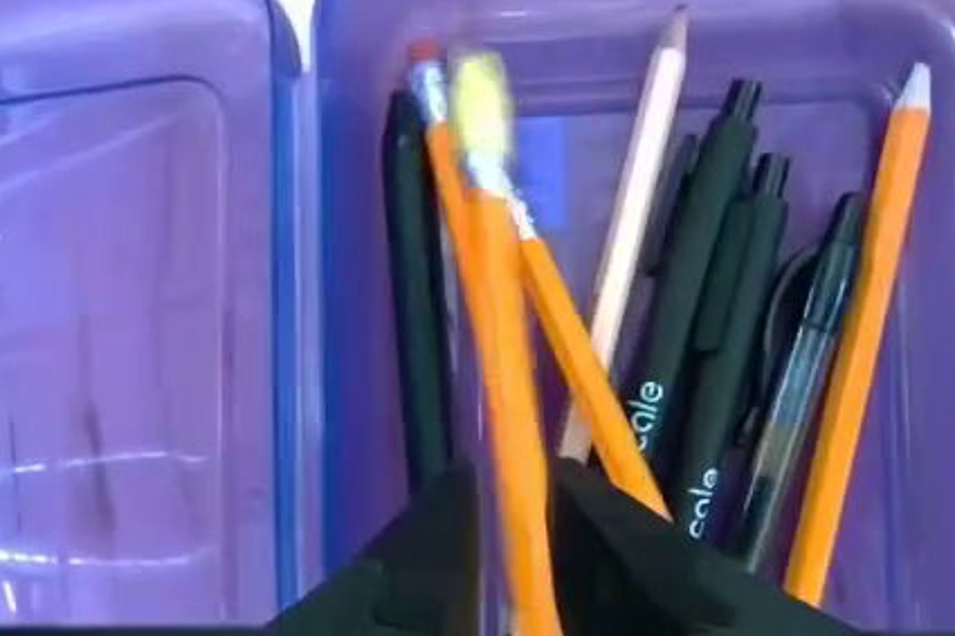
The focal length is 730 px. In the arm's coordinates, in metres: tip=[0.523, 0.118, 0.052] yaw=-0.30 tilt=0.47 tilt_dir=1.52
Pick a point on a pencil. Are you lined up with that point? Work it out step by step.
Pencil: pixel (899, 167)
Where the gripper would land: (523, 486)
Error right in the picture ≈ 0.074 m
Error up in the picture ≈ 0.059 m
Picture right, in the arm's axes = (cos(yaw), sin(yaw)) = (cos(-0.30), sin(-0.30)) = (0.955, -0.296)
Picture up, in the arm's axes = (-sin(yaw), cos(yaw)) = (0.296, 0.955)
Move = error right * picture right + error up * picture up = 0.074 * (0.955, -0.296) + 0.059 * (0.296, 0.955) = (0.088, 0.034) m
Target = tip + move = (0.523, 0.118) + (0.088, 0.034) = (0.611, 0.152) m
Distance to move = sqrt(0.088^2 + 0.034^2) = 0.094 m
Lined up (within 0.02 m)? 0.094 >= 0.02, so no
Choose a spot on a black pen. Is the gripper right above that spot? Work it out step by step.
Black pen: pixel (744, 257)
Where the gripper would land: (523, 486)
Error right in the picture ≈ 0.044 m
Error up in the picture ≈ 0.043 m
Picture right, in the arm's axes = (cos(yaw), sin(yaw)) = (cos(-0.30), sin(-0.30)) = (0.955, -0.296)
Picture up, in the arm's axes = (-sin(yaw), cos(yaw)) = (0.296, 0.955)
Move = error right * picture right + error up * picture up = 0.044 * (0.955, -0.296) + 0.043 * (0.296, 0.955) = (0.055, 0.028) m
Target = tip + move = (0.523, 0.118) + (0.055, 0.028) = (0.578, 0.146) m
Distance to move = sqrt(0.055^2 + 0.028^2) = 0.062 m
Lined up (within 0.02 m)? 0.062 >= 0.02, so no
